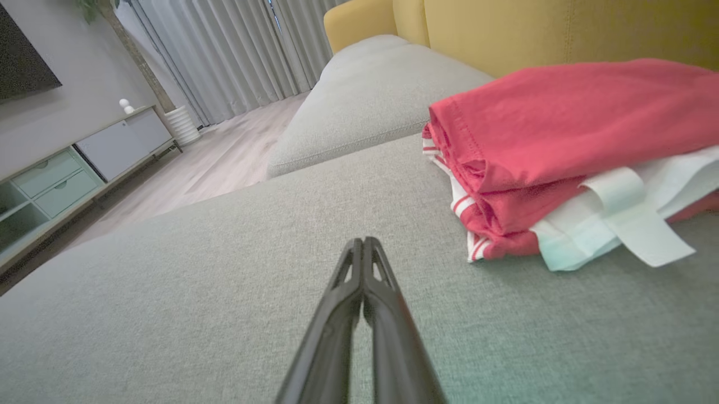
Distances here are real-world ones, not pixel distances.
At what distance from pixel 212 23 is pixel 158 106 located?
124.7 cm

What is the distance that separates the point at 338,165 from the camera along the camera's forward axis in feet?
1.20

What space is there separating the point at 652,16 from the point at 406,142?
1.371 feet

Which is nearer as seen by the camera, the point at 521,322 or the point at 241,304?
the point at 521,322

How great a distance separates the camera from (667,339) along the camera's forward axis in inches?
4.52

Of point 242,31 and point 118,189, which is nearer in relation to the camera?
point 118,189

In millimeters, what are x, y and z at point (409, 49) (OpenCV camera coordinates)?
(200, -716, 1124)

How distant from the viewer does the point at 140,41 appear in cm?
293.5

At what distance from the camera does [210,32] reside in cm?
306.2

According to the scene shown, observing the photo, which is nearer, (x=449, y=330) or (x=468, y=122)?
(x=449, y=330)

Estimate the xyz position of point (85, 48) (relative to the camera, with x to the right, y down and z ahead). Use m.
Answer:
(-2.424, -1.546, 2.290)

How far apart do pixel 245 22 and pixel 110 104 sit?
5.374 feet

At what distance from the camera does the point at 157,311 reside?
0.23 metres

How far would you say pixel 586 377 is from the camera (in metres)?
0.11

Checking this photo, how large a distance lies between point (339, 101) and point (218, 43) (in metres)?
3.40

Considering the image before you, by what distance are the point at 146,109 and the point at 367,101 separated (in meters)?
2.74

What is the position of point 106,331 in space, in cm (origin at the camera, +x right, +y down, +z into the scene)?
(-21.7, 9.3, 22.8)

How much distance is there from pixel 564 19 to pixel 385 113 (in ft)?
1.05

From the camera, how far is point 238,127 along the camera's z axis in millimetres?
2929

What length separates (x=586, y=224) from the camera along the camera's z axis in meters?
0.15

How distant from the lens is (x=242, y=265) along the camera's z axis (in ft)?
0.78

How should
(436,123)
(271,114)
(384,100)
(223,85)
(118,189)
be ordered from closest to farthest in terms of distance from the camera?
(436,123) < (384,100) < (118,189) < (271,114) < (223,85)

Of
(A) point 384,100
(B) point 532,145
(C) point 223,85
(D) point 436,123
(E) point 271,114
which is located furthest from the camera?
(C) point 223,85
